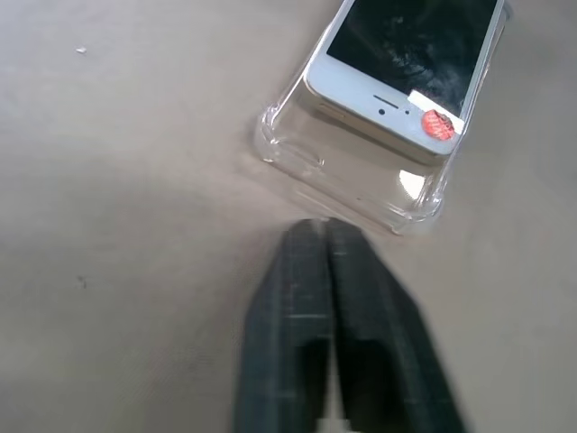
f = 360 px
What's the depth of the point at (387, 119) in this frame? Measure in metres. around 0.113 m
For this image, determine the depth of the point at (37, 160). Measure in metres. around 0.110 m
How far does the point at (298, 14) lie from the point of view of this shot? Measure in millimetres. around 132 mm
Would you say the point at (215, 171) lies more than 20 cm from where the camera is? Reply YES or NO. NO
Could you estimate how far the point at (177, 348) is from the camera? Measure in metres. around 0.091 m
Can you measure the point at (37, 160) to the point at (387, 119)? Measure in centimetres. around 11.1 cm
